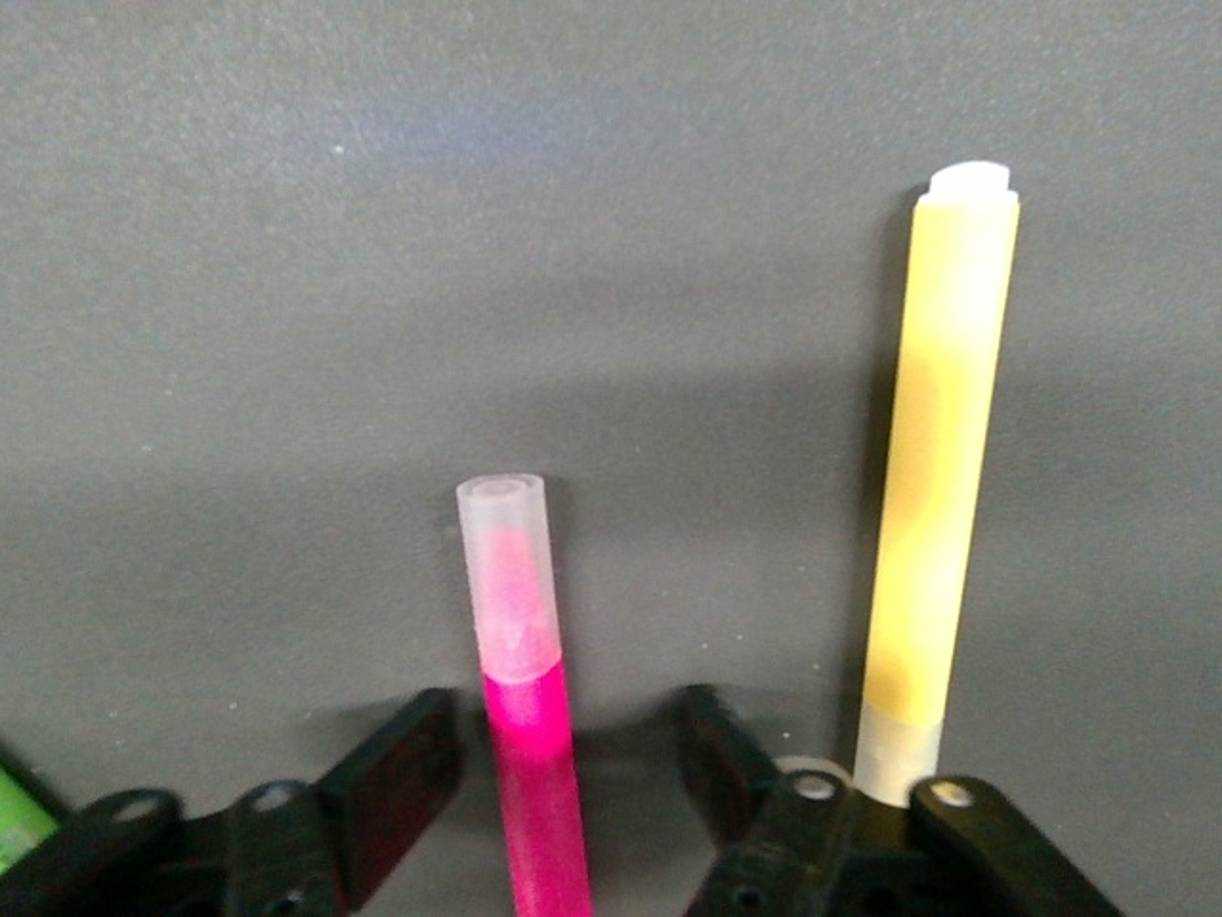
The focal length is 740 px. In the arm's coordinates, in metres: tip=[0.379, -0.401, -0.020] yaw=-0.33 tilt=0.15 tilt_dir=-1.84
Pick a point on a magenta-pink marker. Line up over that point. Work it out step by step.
Magenta-pink marker: at (520, 709)
Spot straight below the gripper: (570, 746)
Gap right in the image: about -0.007 m
Gap up in the image: about 0.024 m
Image right, in the arm's axes = (cos(yaw), sin(yaw)) = (cos(-0.33), sin(-0.33)) = (0.946, -0.324)
Image up, in the arm's axes = (-sin(yaw), cos(yaw)) = (0.324, 0.946)
Move = gap right * image right + gap up * image up = -0.007 * (0.946, -0.324) + 0.024 * (0.324, 0.946) = (0.001, 0.025) m
New position = tip + move = (0.379, -0.401) + (0.001, 0.025) = (0.380, -0.376) m
Distance to move = sqrt(0.001^2 + 0.025^2) = 0.025 m
Lined up before the move (within 0.02 m)? 0.025 >= 0.02, so no
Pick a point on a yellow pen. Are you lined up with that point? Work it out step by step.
Yellow pen: at (940, 480)
Spot straight below the gripper: (570, 746)
Gap right in the image: about 0.066 m
Gap up in the image: about 0.066 m
Image right, in the arm's axes = (cos(yaw), sin(yaw)) = (cos(-0.33), sin(-0.33)) = (0.946, -0.324)
Image up, in the arm's axes = (-sin(yaw), cos(yaw)) = (0.324, 0.946)
Move = gap right * image right + gap up * image up = 0.066 * (0.946, -0.324) + 0.066 * (0.324, 0.946) = (0.084, 0.041) m
New position = tip + move = (0.379, -0.401) + (0.084, 0.041) = (0.463, -0.360) m
Distance to move = sqrt(0.084^2 + 0.041^2) = 0.093 m
Lined up (within 0.02 m)? 0.093 >= 0.02, so no
